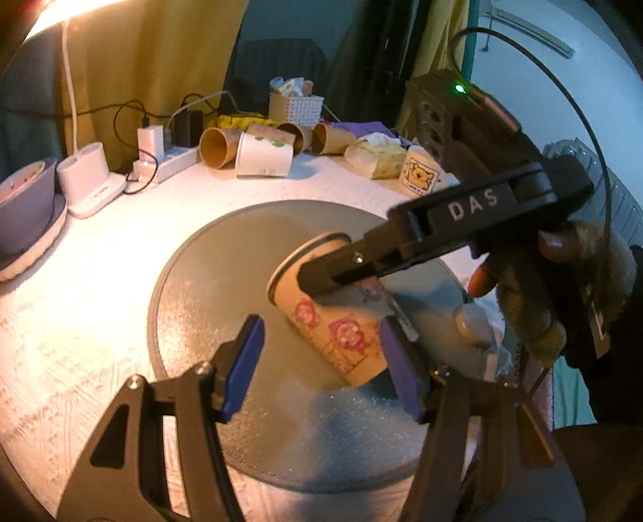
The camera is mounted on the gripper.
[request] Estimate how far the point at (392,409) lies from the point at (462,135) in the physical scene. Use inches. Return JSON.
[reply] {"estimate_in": 7.0}
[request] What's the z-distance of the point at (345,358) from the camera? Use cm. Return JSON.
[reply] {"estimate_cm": 13.2}
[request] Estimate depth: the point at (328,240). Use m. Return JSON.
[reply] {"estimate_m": 0.150}
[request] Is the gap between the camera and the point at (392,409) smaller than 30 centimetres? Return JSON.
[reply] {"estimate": true}
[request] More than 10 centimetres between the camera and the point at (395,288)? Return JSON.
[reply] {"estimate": true}
